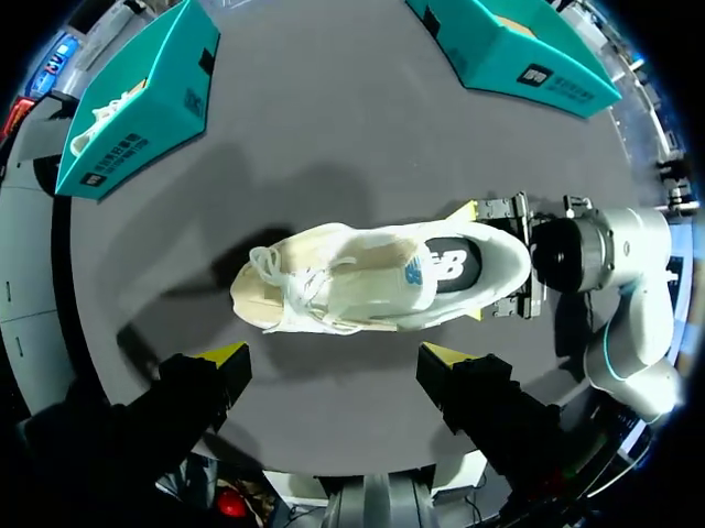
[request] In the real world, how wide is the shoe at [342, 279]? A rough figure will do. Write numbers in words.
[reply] Eight centimetres
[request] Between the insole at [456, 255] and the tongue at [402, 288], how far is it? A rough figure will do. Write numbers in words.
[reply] Eight centimetres
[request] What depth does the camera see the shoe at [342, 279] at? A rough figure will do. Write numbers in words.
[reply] Nineteen centimetres
